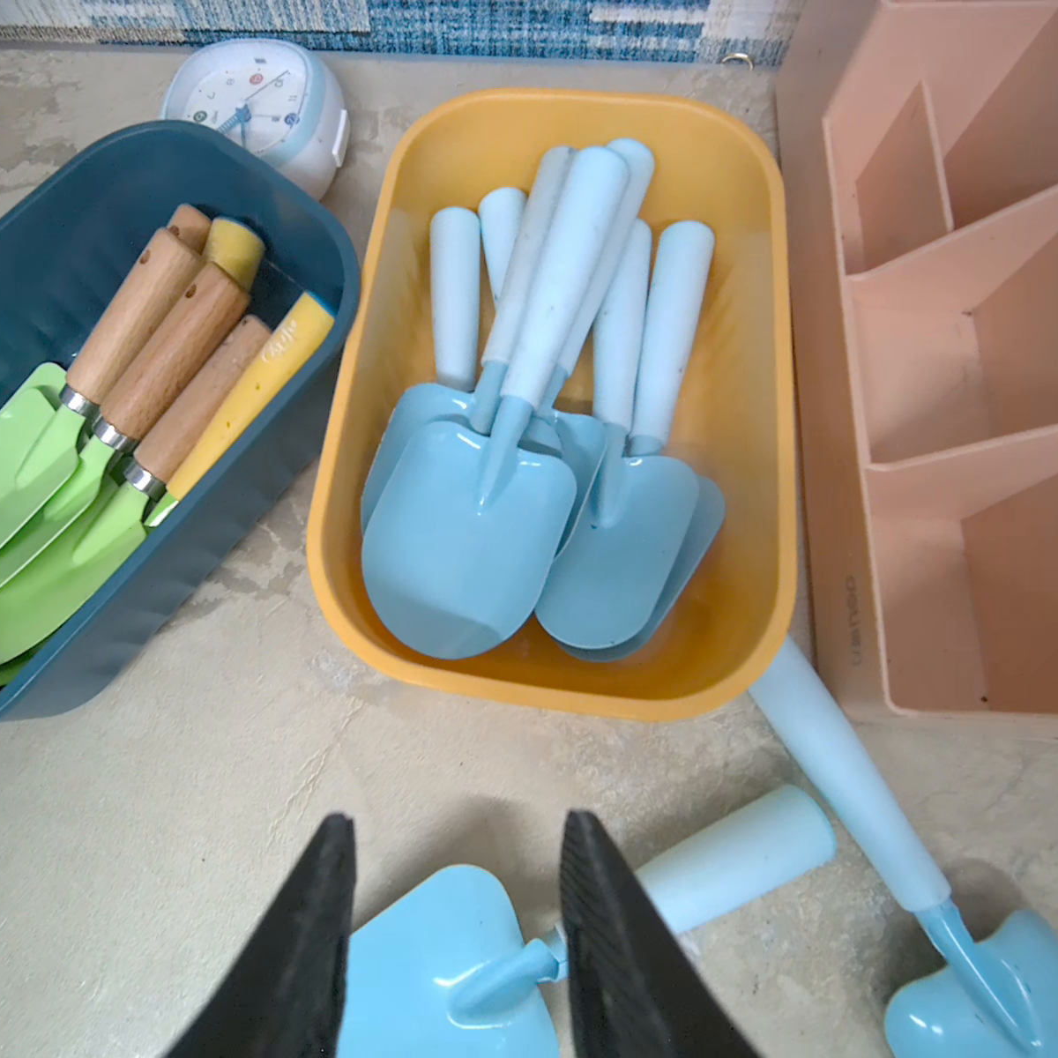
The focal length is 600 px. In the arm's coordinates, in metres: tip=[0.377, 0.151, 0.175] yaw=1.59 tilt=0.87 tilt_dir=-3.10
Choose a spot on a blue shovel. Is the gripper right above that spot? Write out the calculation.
Blue shovel: at (445, 967)
Going straight down, the gripper lands at: (471, 827)
Gap right in the picture ≈ -0.010 m
Gap up in the picture ≈ -0.041 m
Picture right, in the arm's axes = (cos(yaw), sin(yaw)) = (cos(1.59), sin(1.59)) = (-0.019, 1.000)
Picture up, in the arm's axes = (-sin(yaw), cos(yaw)) = (-1.000, -0.019)
Move = gap right × picture right + gap up × picture up = -0.010 × (-0.019, 1.000) + (-0.041) × (-1.000, -0.019) = (0.041, -0.009) m
New position = tip + move = (0.377, 0.151) + (0.041, -0.009) = (0.418, 0.142) m
Length of the move = √(0.041² + (-0.009)²) = 0.042 m
Lined up (within 0.02 m)? 0.042 ≥ 0.02, so no
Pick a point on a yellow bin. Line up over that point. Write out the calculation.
Yellow bin: at (475, 145)
Going straight down, the gripper lands at: (471, 827)
Gap right in the picture ≈ 0.003 m
Gap up in the picture ≈ 0.275 m
Picture right, in the arm's axes = (cos(yaw), sin(yaw)) = (cos(1.59), sin(1.59)) = (-0.019, 1.000)
Picture up, in the arm's axes = (-sin(yaw), cos(yaw)) = (-1.000, -0.019)
Move = gap right × picture right + gap up × picture up = 0.003 × (-0.019, 1.000) + 0.275 × (-1.000, -0.019) = (-0.275, -0.002) m
New position = tip + move = (0.377, 0.151) + (-0.275, -0.002) = (0.102, 0.149) m
Length of the move = √((-0.275)² + (-0.002)²) = 0.275 m
Lined up to begin with (within 0.02 m)? 0.275 ≥ 0.02, so no
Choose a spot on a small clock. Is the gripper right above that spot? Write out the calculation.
Small clock: at (257, 90)
Going straight down, the gripper lands at: (471, 827)
Gap right in the picture ≈ -0.118 m
Gap up in the picture ≈ 0.347 m
Picture right, in the arm's axes = (cos(yaw), sin(yaw)) = (cos(1.59), sin(1.59)) = (-0.019, 1.000)
Picture up, in the arm's axes = (-sin(yaw), cos(yaw)) = (-1.000, -0.019)
Move = gap right × picture right + gap up × picture up = -0.118 × (-0.019, 1.000) + 0.347 × (-1.000, -0.019) = (-0.345, -0.125) m
New position = tip + move = (0.377, 0.151) + (-0.345, -0.125) = (0.032, 0.026) m
Length of the move = √((-0.345)² + (-0.125)²) = 0.367 m
Lined up (within 0.02 m)? 0.367 ≥ 0.02, so no
